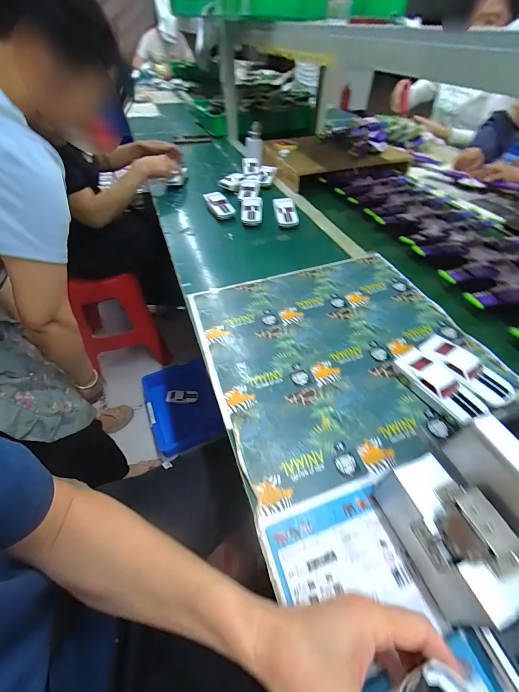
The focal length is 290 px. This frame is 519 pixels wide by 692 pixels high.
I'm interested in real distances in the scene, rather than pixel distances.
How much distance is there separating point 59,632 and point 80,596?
0.07m

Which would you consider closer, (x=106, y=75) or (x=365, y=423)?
(x=365, y=423)

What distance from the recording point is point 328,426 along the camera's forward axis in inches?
16.01

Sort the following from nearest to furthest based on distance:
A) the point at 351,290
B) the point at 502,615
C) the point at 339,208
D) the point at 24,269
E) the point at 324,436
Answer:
the point at 502,615 < the point at 324,436 < the point at 24,269 < the point at 351,290 < the point at 339,208

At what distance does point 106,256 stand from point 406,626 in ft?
5.17

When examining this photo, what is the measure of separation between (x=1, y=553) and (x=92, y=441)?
68.5 cm

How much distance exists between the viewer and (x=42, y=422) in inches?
24.31

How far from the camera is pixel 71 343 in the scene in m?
0.61

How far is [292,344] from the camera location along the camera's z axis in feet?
1.67

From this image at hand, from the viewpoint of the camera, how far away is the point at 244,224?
2.601 ft

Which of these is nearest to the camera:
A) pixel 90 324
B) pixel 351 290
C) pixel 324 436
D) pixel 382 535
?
pixel 382 535

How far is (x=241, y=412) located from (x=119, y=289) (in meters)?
0.93

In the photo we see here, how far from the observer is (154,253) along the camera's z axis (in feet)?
4.57

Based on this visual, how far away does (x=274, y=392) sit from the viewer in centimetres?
44.7

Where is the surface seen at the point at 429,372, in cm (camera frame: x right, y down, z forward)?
(24.6, 3.9, 42.0)

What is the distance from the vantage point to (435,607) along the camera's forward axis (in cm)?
28.0

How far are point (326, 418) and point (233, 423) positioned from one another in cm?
13.3

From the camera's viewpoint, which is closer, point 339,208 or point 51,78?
point 51,78

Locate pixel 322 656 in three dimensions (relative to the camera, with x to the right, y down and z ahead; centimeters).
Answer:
(4.3, 21.0, 19.6)

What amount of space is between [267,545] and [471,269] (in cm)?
64.5

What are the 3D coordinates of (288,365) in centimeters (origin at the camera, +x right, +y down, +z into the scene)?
(4.8, 3.3, 47.9)

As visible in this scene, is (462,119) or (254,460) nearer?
(254,460)

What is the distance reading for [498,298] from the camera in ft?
1.80
